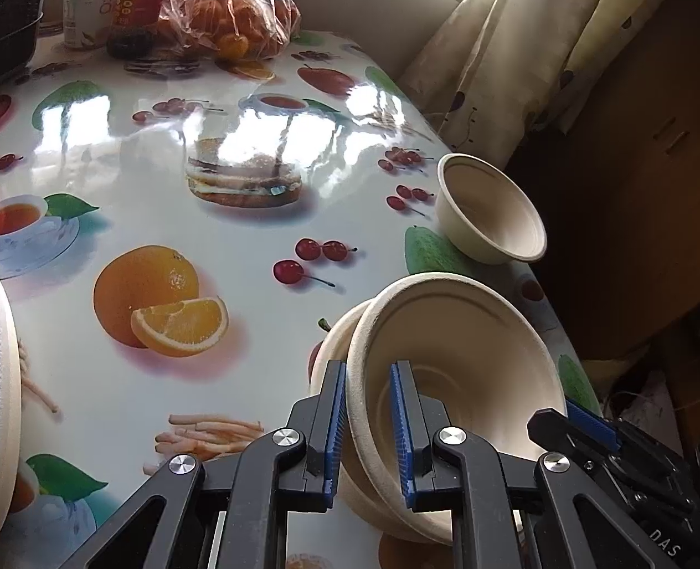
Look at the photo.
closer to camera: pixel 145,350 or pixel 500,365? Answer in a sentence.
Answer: That would be pixel 145,350.
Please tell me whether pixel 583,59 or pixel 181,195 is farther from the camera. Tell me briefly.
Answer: pixel 583,59
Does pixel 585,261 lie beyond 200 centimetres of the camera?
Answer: no
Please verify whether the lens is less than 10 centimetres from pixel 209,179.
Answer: no
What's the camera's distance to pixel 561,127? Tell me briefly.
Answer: Roughly 78.5 centimetres from the viewpoint.
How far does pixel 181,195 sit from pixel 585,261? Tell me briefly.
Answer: Approximately 97.4 centimetres.
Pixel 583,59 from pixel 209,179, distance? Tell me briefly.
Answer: Around 95.1 centimetres.
